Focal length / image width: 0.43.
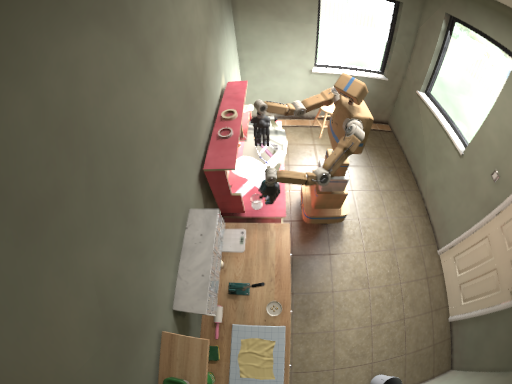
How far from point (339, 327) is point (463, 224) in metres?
1.702

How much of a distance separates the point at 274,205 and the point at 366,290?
4.412ft

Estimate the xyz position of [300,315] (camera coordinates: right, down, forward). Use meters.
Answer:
(0.420, 1.166, 1.801)

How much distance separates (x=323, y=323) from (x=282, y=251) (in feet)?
3.357

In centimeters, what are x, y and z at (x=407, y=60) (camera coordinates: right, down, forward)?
(221.1, -191.9, 222.4)

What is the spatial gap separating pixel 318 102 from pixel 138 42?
1291mm

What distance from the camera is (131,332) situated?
1.679 ft

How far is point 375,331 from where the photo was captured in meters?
1.604

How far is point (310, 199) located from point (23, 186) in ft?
7.485

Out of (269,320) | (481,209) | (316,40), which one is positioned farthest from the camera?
(316,40)

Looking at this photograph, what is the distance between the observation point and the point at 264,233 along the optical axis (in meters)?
1.480

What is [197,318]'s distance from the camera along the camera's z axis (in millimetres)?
1111

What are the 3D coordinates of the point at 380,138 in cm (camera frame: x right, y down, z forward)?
(199.7, -85.8, 303.0)

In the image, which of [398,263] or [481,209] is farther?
[398,263]

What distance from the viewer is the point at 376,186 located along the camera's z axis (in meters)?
2.538

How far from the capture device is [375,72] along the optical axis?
2590 mm

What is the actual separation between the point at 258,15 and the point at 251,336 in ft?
10.328

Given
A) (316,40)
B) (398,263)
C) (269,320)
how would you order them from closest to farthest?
(269,320), (398,263), (316,40)

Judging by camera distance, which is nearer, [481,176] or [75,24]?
[75,24]

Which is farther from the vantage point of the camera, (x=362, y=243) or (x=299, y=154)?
(x=299, y=154)

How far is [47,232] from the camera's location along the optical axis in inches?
11.28

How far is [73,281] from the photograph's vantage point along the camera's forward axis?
1.111 feet

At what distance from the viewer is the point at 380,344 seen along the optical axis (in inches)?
59.72
